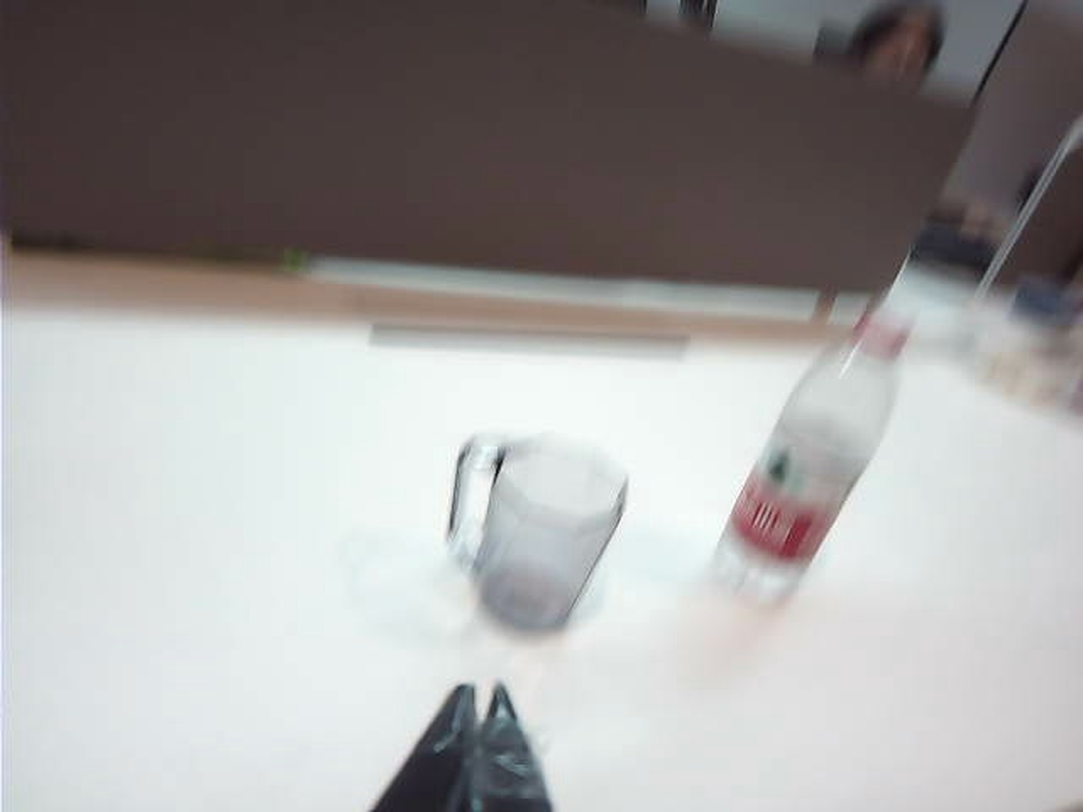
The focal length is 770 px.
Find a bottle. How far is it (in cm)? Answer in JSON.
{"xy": [824, 438], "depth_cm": 48.8}
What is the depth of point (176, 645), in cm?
41.7
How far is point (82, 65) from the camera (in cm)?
66.6
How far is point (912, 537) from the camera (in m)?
0.673
